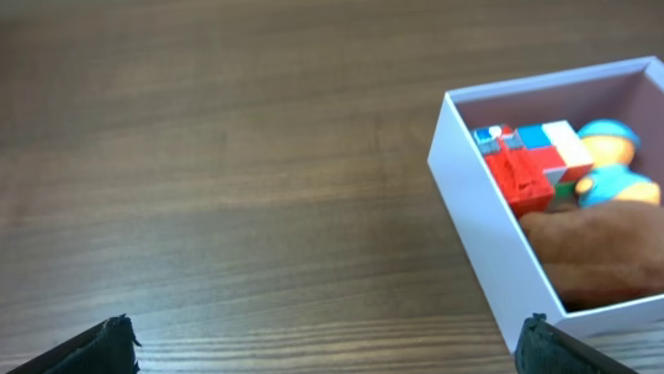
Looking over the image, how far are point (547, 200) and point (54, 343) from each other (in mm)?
406

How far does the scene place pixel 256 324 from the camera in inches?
12.54

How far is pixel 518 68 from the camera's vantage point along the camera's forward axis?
1.579ft

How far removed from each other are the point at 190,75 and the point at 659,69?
48.4cm

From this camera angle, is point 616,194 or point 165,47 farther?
point 165,47

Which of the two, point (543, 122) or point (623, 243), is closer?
point (623, 243)

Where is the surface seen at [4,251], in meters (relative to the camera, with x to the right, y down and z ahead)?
(-0.307, 0.060, 0.365)

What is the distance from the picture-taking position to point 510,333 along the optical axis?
29.2cm

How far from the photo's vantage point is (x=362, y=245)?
1.167 feet

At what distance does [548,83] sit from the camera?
13.72 inches

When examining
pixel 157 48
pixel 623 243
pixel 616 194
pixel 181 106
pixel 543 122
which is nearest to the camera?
pixel 623 243

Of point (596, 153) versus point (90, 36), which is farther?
point (90, 36)

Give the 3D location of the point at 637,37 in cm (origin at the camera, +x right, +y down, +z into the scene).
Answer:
(38.4, -18.7, 50.7)

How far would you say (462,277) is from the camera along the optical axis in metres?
0.335

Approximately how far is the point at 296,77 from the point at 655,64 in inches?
13.92

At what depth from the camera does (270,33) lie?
0.540 metres

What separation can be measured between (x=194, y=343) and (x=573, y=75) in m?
0.389

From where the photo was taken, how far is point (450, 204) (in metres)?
0.364

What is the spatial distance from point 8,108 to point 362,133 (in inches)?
16.98

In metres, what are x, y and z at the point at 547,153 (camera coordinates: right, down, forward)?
(0.184, -0.028, 0.343)

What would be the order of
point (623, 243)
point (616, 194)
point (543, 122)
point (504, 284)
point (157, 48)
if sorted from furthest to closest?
point (157, 48) → point (543, 122) → point (616, 194) → point (504, 284) → point (623, 243)

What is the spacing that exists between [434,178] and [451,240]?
0.223 ft

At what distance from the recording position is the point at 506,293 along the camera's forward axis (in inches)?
11.30
